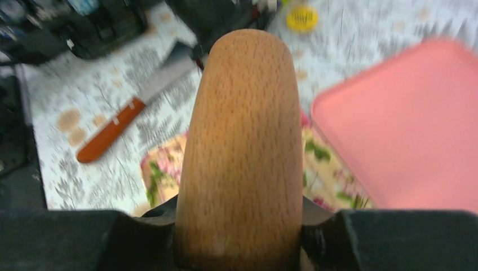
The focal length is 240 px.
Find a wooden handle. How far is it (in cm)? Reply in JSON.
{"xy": [95, 148], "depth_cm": 32.5}
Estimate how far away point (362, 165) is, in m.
0.28
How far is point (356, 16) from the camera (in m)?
0.37
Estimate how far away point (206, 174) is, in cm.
6.2
